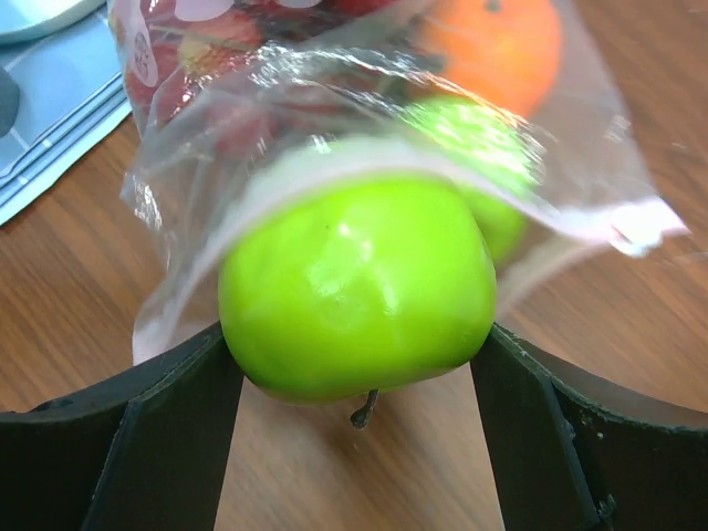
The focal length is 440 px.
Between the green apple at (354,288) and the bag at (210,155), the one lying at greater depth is the bag.
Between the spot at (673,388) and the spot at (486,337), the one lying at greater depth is the spot at (673,388).
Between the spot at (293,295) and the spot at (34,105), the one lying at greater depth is the spot at (34,105).
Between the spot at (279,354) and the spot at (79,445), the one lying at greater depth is the spot at (279,354).
